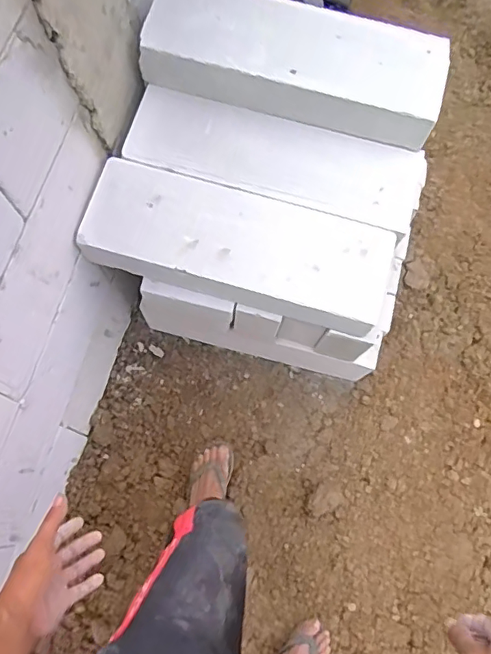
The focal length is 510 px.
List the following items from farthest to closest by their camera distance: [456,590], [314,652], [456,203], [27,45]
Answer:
1. [456,203]
2. [456,590]
3. [314,652]
4. [27,45]

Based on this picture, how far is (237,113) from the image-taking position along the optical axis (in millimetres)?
978

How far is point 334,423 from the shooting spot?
132.5cm

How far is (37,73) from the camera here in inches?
29.04

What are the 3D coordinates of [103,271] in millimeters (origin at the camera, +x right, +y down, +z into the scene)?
(-308, -120, 1109)

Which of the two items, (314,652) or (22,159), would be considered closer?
(22,159)

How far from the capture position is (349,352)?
1.13 metres

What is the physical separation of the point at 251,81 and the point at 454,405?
98.5 cm

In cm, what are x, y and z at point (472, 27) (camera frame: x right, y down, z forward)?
(75.0, -99.0, 169.0)

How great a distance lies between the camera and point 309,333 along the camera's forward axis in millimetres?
1139

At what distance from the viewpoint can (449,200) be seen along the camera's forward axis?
4.983ft

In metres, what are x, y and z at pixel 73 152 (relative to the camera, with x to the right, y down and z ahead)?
(-0.298, -0.302, 0.884)

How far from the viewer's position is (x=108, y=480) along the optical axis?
1.22 m

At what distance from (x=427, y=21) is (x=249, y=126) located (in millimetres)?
1139

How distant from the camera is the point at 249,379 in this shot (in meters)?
1.34

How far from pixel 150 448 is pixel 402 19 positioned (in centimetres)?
161.3

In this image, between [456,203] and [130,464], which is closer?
[130,464]

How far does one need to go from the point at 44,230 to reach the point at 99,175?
0.19m

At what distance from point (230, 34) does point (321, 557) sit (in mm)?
1172

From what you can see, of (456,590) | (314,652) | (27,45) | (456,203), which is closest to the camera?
(27,45)

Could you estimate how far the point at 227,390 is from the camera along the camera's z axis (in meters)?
1.34

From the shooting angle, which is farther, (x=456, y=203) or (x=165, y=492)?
(x=456, y=203)

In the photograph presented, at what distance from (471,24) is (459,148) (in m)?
0.47
